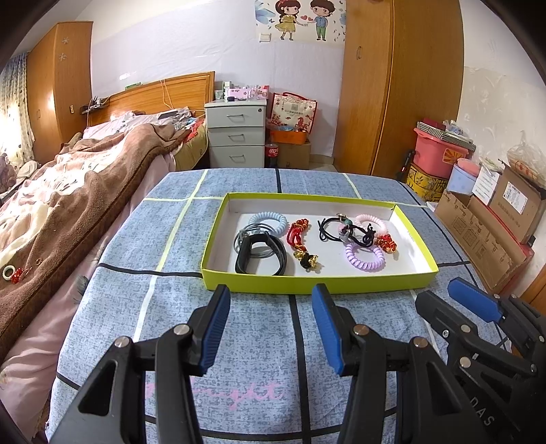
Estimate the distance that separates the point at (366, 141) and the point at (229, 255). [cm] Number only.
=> 116.2
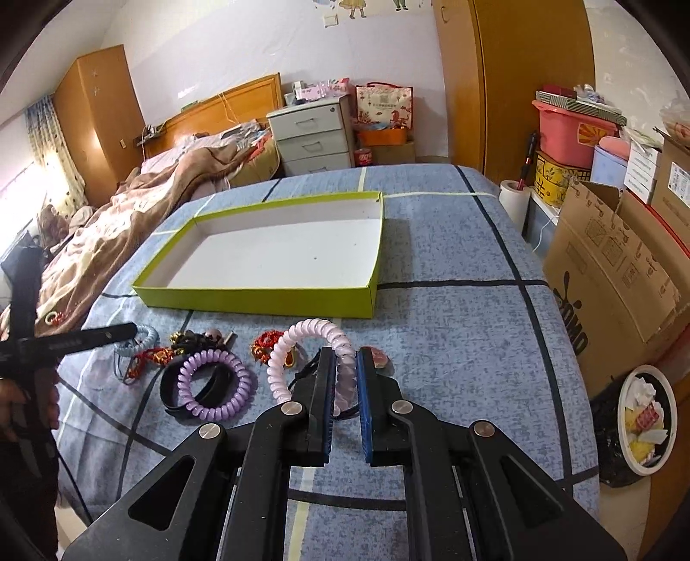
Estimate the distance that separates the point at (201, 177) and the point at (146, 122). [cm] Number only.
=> 188.6
